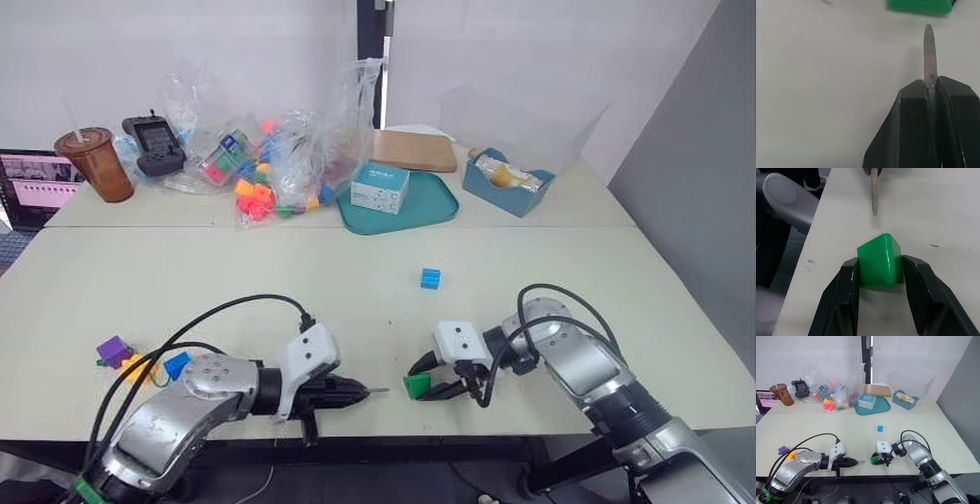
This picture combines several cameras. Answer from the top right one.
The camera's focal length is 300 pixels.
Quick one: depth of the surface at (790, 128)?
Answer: Approximately 11.7 cm.
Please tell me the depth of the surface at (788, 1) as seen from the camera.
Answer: Approximately 14.5 cm.
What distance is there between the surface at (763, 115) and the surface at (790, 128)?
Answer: Approximately 1.2 cm.
